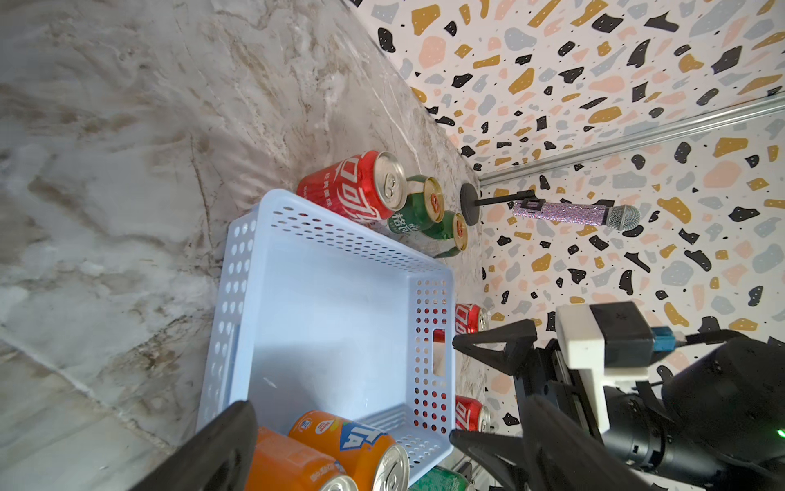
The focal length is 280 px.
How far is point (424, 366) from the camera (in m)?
0.439
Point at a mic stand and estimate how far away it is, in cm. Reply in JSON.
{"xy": [470, 200], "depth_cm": 74.0}
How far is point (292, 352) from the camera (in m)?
0.288
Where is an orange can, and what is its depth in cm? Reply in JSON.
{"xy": [366, 451], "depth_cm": 22.5}
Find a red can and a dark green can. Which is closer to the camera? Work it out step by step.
Red can: pixel (358, 188), depth: about 24.8 cm
Dark green can: pixel (421, 212), depth: about 32.1 cm
Compare the depths: 24.8 < 32.1
Answer: red can
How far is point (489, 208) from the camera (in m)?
0.925
